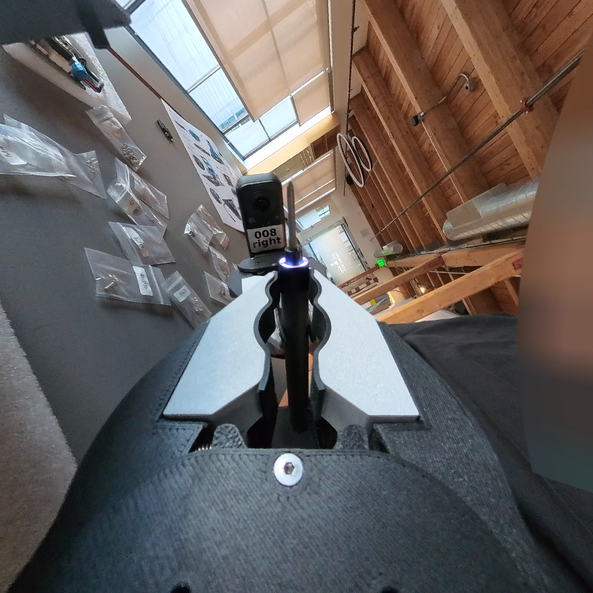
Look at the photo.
**Question:** What's the z-distance of the point at (131,133) from the camera? A rough figure will do.
**Answer:** 33 centimetres

**Question:** Say the depth of the point at (325,556). A rough figure will do.
**Answer:** 4 centimetres

**Question:** Which is at a greater distance from the camera, the point at (211,30) or the point at (486,81)?
**Answer:** the point at (211,30)

**Question:** Okay, the point at (37,437) versus the point at (388,363): which one's closer to the camera?
**Answer:** the point at (388,363)

**Question:** Is the separation between the point at (503,174) and the camera under 500 centimetres? Yes or no?
**Answer:** yes

